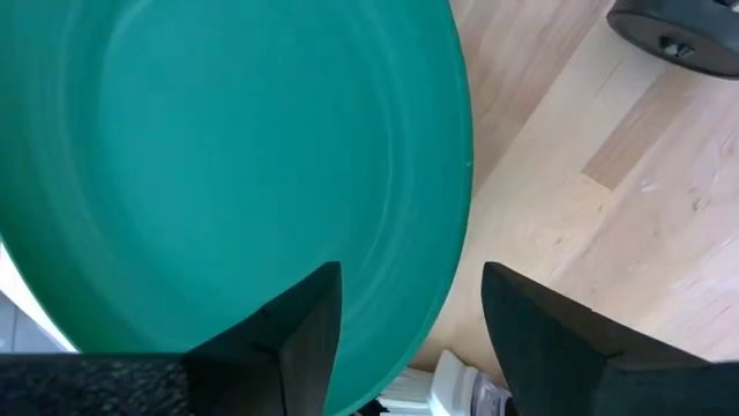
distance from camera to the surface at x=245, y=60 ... 7.0 inches
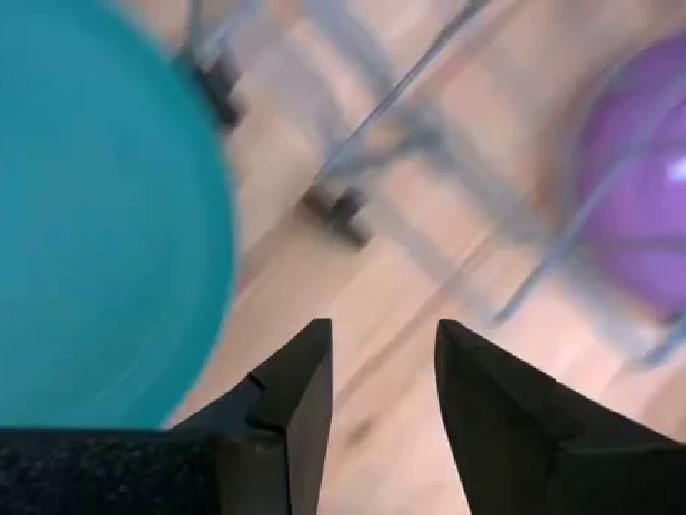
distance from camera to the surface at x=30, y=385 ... 8.9 inches
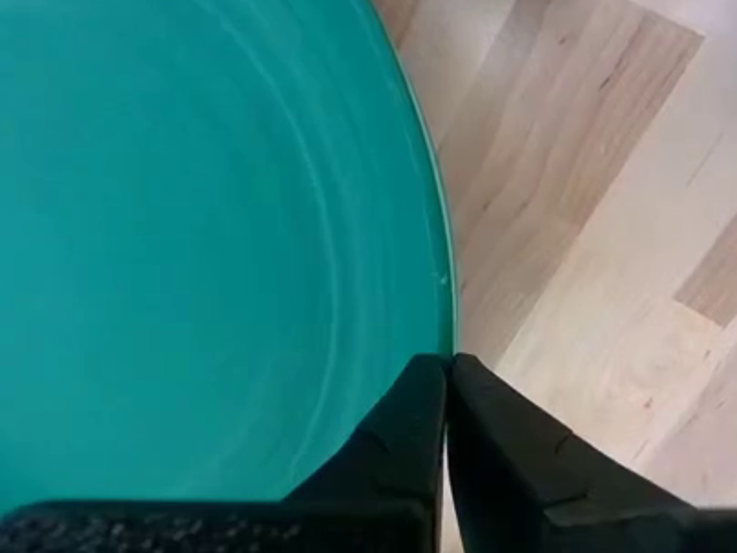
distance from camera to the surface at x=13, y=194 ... 6.8 inches
